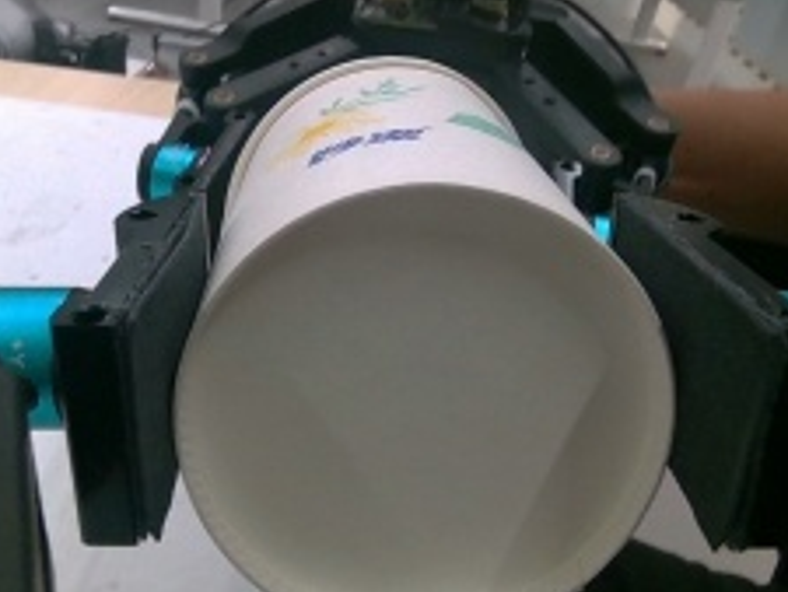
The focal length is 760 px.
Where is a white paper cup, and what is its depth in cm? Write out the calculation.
Pixel: (425, 408)
Opposite edges: (207, 525), (582, 221)
Size in pixels = sqrt((582 - 207)^2 + (525 - 221)^2) = 483 px
True size: about 5.2 cm
Distance = focal length * true size / size in pixels = 760 * 5.2 / 483 = 8.2 cm
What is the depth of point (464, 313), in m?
0.080
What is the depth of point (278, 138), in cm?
12.3
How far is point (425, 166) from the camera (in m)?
0.078
